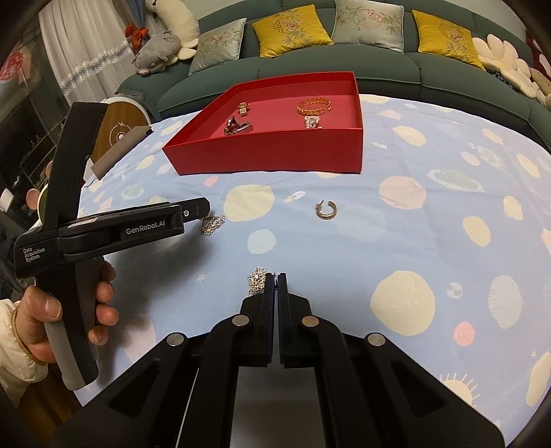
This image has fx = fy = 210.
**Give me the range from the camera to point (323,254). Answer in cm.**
15.4 cm

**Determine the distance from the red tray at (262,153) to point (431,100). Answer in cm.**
88.8 cm

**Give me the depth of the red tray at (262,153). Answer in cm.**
20.9 cm

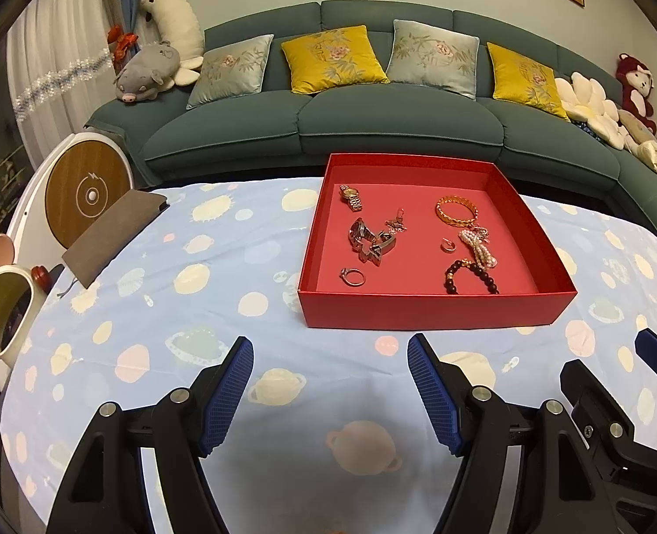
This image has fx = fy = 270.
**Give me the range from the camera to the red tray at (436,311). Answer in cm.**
19.0 cm

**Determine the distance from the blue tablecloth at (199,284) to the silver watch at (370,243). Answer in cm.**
19.0 cm

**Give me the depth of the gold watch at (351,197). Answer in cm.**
33.3 cm

